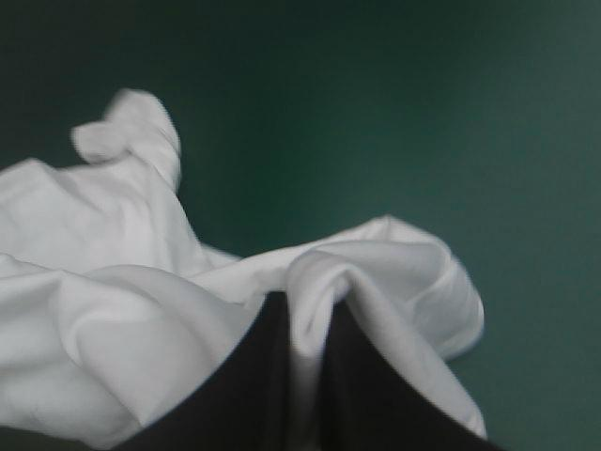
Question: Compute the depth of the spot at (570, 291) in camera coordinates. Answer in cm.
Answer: 38.6

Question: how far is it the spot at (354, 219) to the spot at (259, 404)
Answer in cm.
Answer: 37.5

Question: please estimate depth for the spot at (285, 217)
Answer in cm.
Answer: 45.6

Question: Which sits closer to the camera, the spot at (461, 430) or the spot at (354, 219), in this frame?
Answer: spot at (461, 430)

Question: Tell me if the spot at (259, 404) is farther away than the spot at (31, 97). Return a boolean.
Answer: false

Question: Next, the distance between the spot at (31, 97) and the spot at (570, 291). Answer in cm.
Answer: 62.5

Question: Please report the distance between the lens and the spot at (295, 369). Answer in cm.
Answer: 9.9

